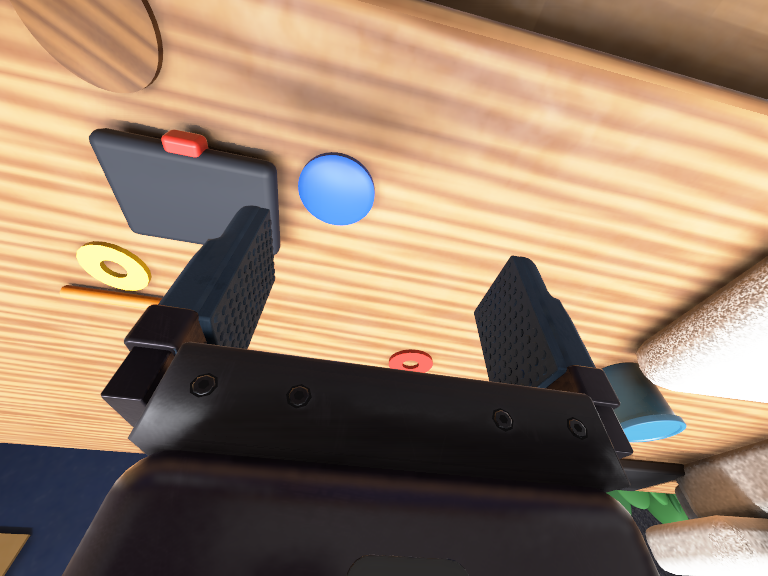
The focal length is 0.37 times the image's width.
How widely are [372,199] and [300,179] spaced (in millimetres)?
63

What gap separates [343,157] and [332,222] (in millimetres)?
61

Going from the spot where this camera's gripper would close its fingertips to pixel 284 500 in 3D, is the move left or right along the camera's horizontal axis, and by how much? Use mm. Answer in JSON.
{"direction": "left", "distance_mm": 17}

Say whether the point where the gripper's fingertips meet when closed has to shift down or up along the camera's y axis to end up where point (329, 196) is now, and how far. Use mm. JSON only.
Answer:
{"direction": "up", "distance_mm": 71}

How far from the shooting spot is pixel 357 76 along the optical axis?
209 millimetres

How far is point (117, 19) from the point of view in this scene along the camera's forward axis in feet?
0.608

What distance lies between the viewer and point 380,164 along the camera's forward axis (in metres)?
0.252

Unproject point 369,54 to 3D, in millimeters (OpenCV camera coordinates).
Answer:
(-10, -153, 200)

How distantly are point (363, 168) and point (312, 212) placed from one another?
0.063 metres

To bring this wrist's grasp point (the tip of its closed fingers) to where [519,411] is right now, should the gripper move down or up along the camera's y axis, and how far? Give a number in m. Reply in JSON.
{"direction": "down", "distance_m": 0.036}

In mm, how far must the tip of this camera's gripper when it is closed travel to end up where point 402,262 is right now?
199

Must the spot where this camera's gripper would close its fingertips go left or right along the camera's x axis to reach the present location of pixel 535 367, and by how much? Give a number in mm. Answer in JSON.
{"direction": "right", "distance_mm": 47}

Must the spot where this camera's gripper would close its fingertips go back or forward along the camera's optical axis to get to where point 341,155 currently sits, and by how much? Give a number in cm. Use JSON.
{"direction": "forward", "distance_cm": 11.2}

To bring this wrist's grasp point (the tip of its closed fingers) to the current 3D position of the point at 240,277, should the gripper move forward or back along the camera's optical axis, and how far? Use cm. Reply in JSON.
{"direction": "back", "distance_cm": 4.0}

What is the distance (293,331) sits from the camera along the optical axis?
16.62 inches

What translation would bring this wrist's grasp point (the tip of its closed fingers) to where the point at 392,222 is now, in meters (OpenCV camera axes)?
(0.007, -0.054, 0.161)

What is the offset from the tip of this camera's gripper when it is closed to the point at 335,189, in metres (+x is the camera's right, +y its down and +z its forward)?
(-0.042, -0.075, 0.128)

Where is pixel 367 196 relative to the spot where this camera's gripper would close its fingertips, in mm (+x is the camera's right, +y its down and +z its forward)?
(-15, -70, 132)

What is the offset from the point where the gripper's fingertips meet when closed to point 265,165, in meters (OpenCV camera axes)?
(-0.091, -0.084, 0.100)

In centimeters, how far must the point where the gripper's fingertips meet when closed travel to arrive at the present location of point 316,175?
15.7
